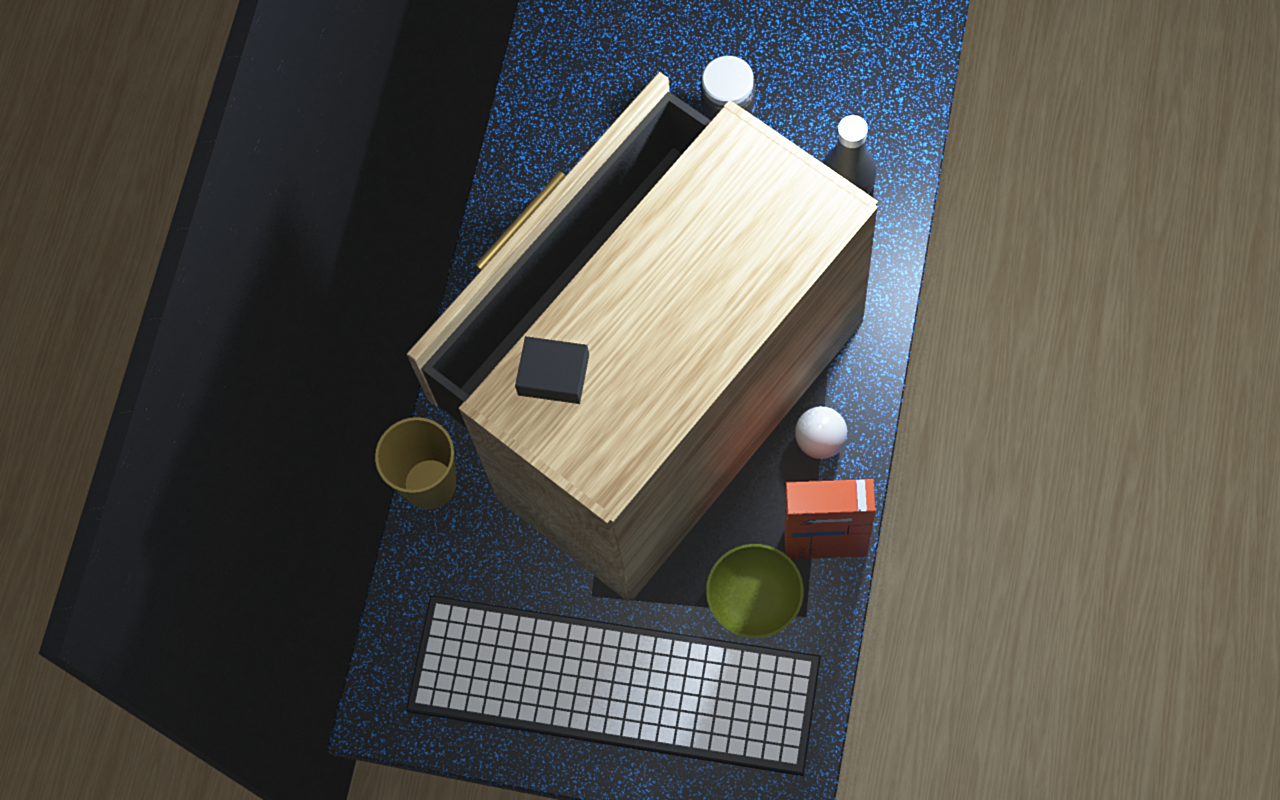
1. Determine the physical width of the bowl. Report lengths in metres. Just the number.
0.10
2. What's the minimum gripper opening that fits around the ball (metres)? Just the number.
0.06
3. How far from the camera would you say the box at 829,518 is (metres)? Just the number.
2.04
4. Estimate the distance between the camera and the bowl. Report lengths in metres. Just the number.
2.18
